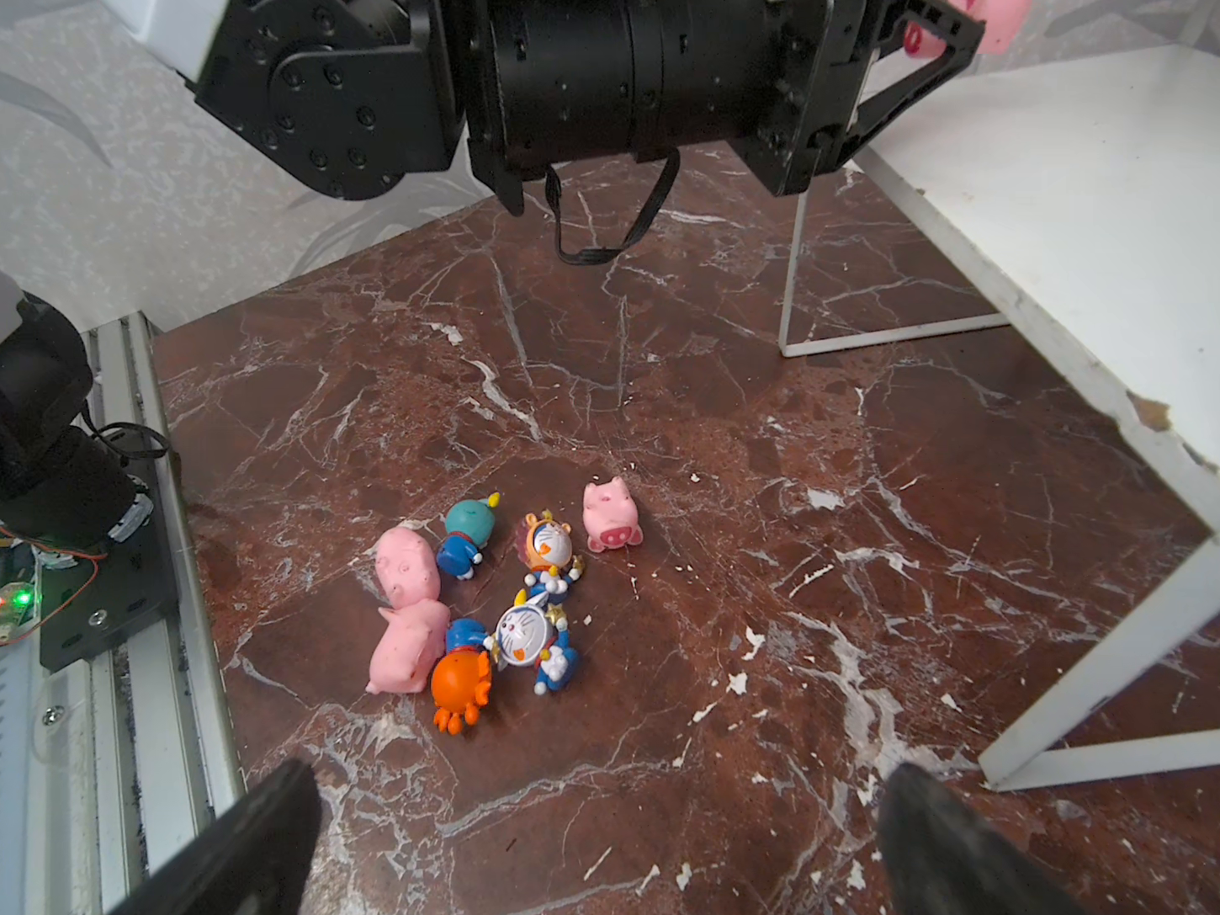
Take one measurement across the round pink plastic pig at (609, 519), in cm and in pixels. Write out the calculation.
Real size ≈ 3.9 cm
Edge pixels: (602, 484), (616, 547)
Size in the image = √((616 − 602)² + (547 − 484)²) = 65 px
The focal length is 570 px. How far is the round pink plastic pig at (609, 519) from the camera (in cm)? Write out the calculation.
Depth = focal length × real size / size in the image = 570 × 3.9 / 65 = 34.2 cm
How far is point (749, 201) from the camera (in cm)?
61.2
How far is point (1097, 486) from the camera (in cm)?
33.0
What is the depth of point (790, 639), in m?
0.293
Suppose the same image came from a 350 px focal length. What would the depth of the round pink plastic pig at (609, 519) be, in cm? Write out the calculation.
Depth = focal length × real size / size in the image = 350 × 3.9 / 65 = 21.0 cm
